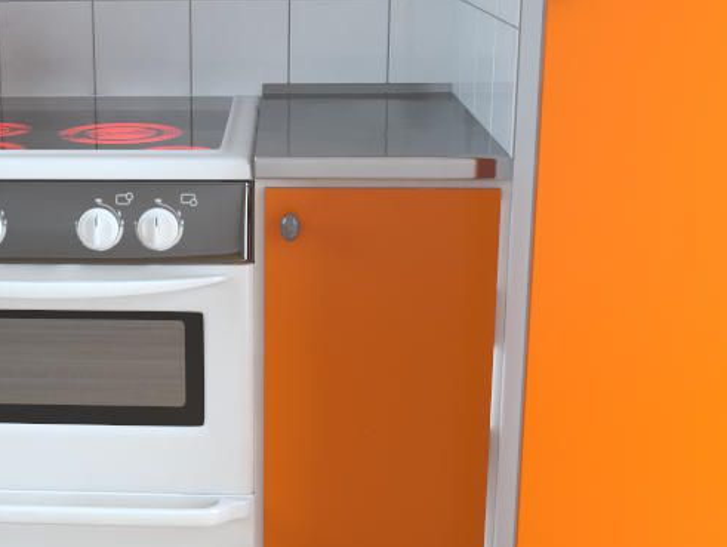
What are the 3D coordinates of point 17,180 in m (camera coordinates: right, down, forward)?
(-0.50, -0.14, 1.86)

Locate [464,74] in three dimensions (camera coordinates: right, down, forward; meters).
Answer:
(0.18, -0.35, 2.36)

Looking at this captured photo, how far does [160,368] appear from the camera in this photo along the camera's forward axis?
6.38 ft

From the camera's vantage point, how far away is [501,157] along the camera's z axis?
6.19 feet

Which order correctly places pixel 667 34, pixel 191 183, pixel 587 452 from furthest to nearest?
pixel 191 183
pixel 587 452
pixel 667 34

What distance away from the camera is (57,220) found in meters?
1.86

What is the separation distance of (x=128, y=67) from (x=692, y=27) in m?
1.22

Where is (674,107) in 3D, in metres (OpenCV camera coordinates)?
(0.36, -0.20, 1.61)

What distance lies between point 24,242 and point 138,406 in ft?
1.00

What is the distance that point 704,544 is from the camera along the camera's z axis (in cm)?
176

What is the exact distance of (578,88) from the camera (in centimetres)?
161

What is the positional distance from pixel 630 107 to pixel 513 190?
1.03ft

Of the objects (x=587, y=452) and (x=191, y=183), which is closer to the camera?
(x=587, y=452)

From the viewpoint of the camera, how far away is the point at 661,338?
1.69 m

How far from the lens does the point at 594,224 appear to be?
1.65m

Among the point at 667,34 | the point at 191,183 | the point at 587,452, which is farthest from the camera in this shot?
the point at 191,183

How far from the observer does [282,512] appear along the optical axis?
79.3 inches

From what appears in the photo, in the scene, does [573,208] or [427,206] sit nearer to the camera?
[573,208]

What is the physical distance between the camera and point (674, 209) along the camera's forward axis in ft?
5.39

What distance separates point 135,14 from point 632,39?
1.16 meters

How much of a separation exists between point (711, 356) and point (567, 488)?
24 centimetres

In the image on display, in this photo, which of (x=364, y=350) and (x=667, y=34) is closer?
(x=667, y=34)

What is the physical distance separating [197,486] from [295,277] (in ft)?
1.19
